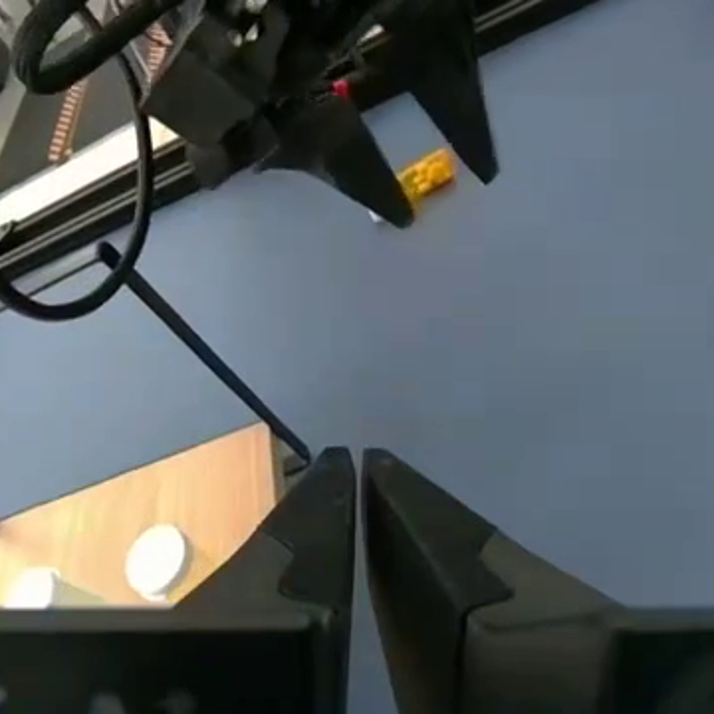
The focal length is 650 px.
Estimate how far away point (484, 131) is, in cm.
26.0
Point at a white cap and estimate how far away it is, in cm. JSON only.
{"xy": [159, 548], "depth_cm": 24.6}
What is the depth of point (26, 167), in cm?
295.3
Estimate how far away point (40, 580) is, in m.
0.268
